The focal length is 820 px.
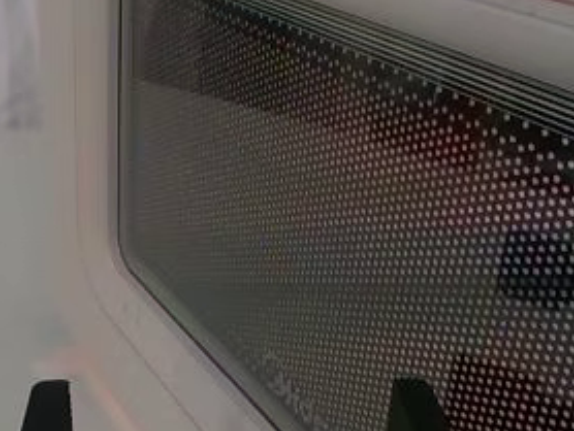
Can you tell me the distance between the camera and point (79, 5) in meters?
0.288

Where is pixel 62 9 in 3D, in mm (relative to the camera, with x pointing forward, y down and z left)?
(301, -79, 86)

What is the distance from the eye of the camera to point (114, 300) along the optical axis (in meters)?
0.329

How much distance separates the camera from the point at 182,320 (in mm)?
290

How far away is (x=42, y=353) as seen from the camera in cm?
38.5

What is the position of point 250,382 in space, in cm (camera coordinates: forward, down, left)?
(26.2, 5.1, 1.2)

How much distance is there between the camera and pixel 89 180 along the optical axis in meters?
0.321

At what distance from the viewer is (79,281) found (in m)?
0.354

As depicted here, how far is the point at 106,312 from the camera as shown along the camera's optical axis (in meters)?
0.340

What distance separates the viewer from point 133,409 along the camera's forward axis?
34.1 centimetres

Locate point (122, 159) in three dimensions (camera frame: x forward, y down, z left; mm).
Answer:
(299, -21, 61)

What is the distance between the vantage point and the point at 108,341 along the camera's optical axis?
34.5 cm
